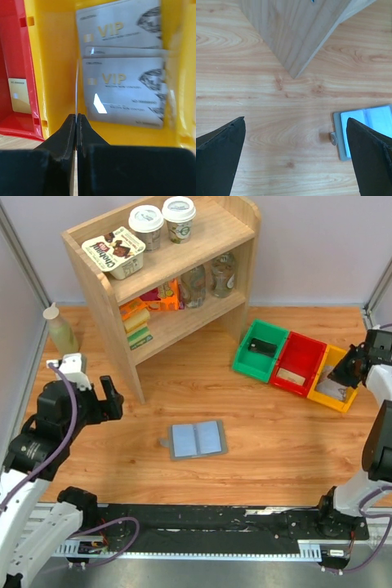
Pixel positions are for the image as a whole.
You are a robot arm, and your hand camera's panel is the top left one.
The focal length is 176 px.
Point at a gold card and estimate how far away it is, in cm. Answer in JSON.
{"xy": [19, 94], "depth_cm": 26.4}
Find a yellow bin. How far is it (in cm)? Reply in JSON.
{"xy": [57, 61], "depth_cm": 16.7}
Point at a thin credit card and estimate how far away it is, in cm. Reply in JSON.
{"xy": [77, 85], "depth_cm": 20.6}
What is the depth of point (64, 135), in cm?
9.6
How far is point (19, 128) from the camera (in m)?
0.236
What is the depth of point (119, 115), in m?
0.208
